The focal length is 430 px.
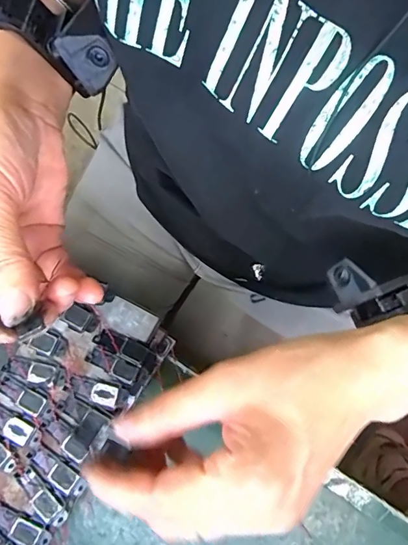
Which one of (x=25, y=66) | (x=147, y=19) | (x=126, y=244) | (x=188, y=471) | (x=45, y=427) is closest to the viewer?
(x=188, y=471)

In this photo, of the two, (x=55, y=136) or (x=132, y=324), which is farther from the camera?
(x=132, y=324)

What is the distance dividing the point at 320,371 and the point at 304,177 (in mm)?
98

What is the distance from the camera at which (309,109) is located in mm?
200

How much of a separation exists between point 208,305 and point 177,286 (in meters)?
0.041

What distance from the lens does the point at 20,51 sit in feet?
0.757

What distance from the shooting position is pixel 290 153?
219mm

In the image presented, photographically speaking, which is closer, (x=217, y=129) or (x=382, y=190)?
(x=382, y=190)

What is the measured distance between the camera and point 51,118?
238 millimetres

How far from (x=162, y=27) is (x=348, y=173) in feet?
0.365

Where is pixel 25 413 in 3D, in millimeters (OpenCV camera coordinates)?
(-110, 87, 267)

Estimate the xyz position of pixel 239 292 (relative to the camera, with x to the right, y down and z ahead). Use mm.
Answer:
(36, 21, 446)

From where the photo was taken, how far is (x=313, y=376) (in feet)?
0.624

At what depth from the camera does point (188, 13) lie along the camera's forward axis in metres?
0.193

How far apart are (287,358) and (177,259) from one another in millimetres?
267

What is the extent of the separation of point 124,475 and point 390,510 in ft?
0.626

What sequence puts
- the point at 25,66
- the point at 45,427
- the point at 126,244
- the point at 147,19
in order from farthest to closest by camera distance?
the point at 126,244 > the point at 45,427 > the point at 25,66 > the point at 147,19

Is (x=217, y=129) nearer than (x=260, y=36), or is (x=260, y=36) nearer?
(x=260, y=36)

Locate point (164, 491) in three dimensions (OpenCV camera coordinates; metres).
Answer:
(-0.016, 0.087, 0.173)

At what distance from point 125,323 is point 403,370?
0.544ft

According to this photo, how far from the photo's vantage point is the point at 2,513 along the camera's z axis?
0.255 m

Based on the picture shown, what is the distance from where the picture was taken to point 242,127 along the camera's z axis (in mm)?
224

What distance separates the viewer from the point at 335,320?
42.6cm
